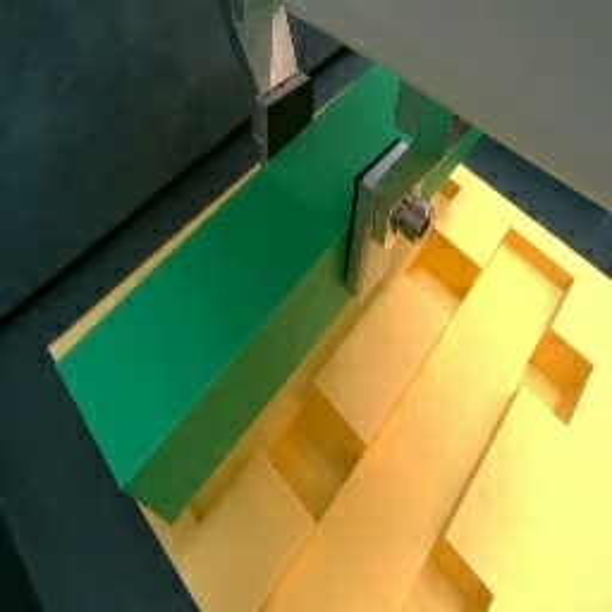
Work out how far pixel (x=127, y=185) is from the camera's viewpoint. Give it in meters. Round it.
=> ~0.27 m
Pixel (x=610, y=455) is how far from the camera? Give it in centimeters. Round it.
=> ~16 cm
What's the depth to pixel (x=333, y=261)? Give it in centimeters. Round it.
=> ~13 cm
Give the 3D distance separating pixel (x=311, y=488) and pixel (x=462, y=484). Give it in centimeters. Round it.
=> ~7 cm
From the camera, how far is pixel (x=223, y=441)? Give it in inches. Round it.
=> ~5 in
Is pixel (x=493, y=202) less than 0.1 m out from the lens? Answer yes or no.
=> no
